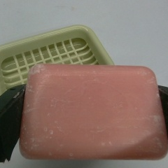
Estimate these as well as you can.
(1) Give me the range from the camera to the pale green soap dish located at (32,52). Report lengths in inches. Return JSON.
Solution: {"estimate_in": 6.9}
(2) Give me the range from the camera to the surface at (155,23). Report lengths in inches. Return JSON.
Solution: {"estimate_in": 9.7}
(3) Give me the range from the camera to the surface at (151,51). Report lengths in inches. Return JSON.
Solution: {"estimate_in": 8.6}
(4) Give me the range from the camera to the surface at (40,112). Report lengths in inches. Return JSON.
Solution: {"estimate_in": 2.8}
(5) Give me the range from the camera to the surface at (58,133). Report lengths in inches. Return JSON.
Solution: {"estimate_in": 2.7}
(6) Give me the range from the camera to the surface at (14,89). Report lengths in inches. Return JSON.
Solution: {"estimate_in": 3.3}
